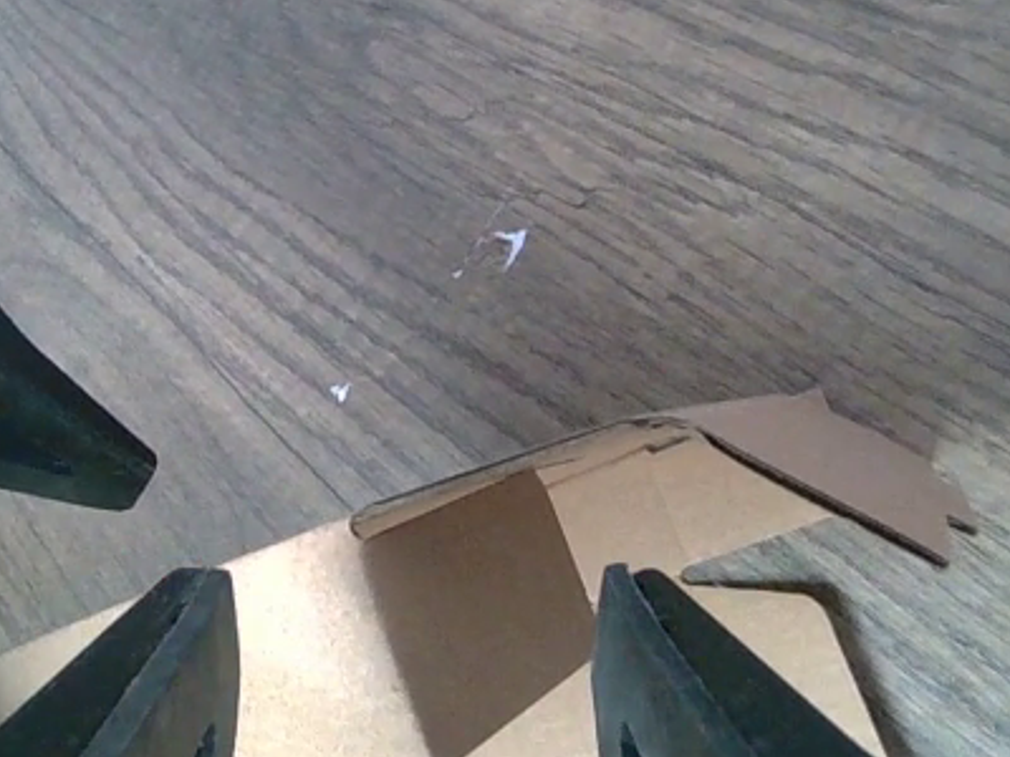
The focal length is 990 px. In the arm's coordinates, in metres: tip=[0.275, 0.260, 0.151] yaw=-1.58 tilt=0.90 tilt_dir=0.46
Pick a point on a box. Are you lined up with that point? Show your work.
Box: pixel (417, 632)
Where the gripper would land if lowered vertically: (566, 624)
Offset right in the picture ≈ -0.009 m
Offset up in the picture ≈ 0.000 m
Picture right, in the arm's axes = (cos(yaw), sin(yaw)) = (cos(-1.58), sin(-1.58)) = (-0.009, -1.000)
Picture up, in the arm's axes = (-sin(yaw), cos(yaw)) = (1.000, -0.009)
Move = offset right × picture right + offset up × picture up = -0.009 × (-0.009, -1.000) + 0.000 × (1.000, -0.009) = (0.000, 0.009) m
Goal = tip + move = (0.275, 0.260) + (0.000, 0.009) = (0.275, 0.269) m
Length of the move = √(0.000² + 0.009²) = 0.009 m
Lined up (within 0.02 m)? 0.009 < 0.02, so yes
